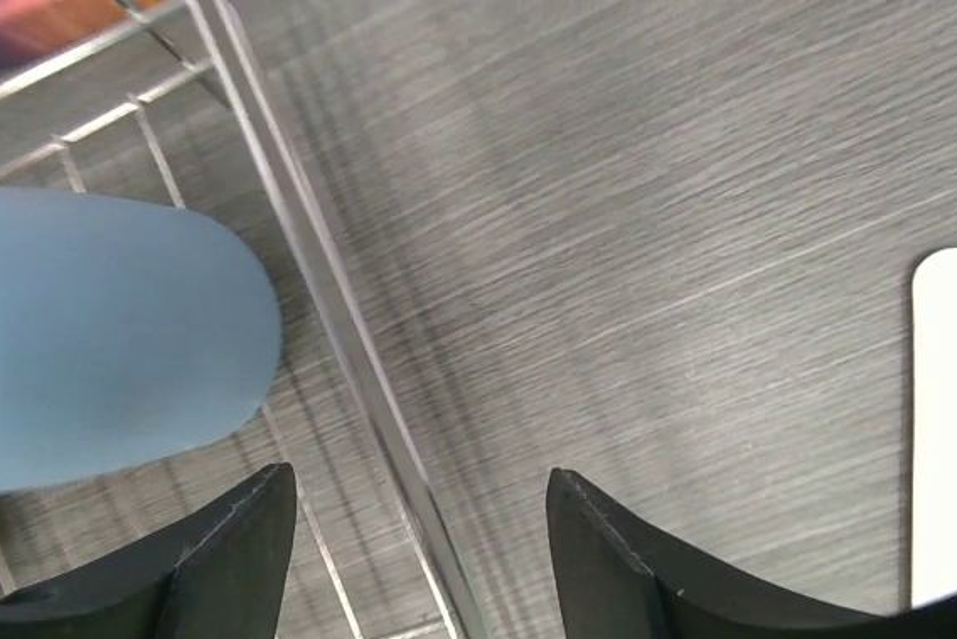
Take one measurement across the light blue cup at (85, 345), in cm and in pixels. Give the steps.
Actual size ~ 6.3 cm
Opposite edges: (85, 196), (85, 476)
Apparent size = 476 - 196 = 280 px
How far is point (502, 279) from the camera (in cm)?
22.5
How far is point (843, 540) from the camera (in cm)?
22.3
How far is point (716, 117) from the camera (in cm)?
20.9
